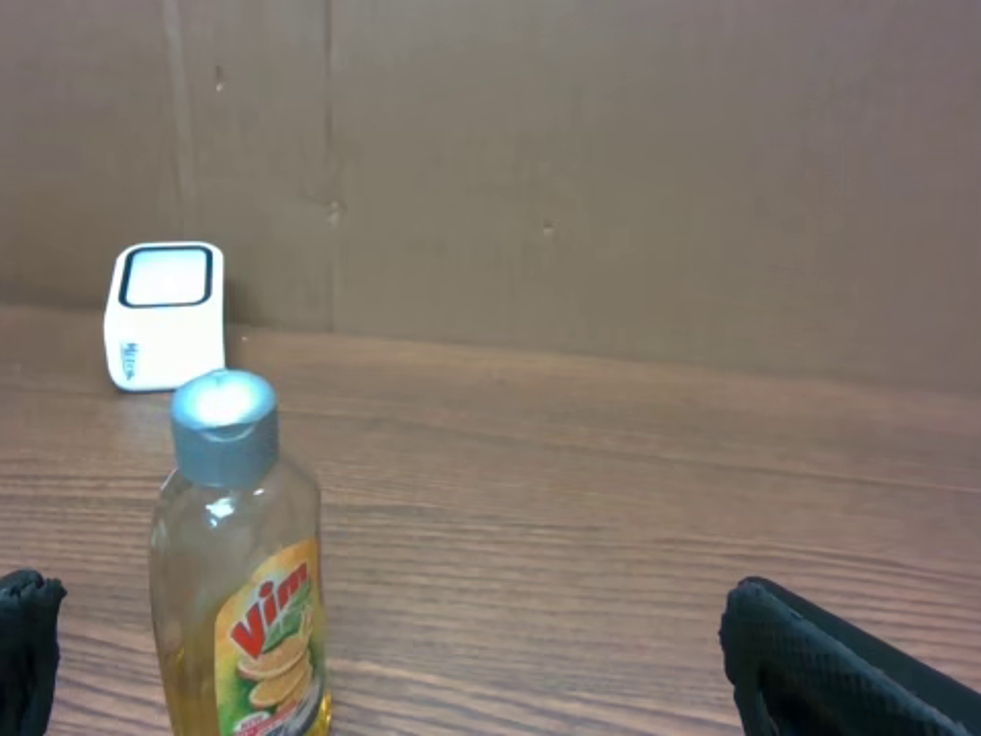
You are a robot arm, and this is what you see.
Query: What gripper opening do I need for the white barcode scanner?
a: 13 cm b: 9 cm c: 6 cm
Result: b
Query: Out of the white barcode scanner and the bottle, which is closer in?
a: the bottle b: the white barcode scanner
Result: a
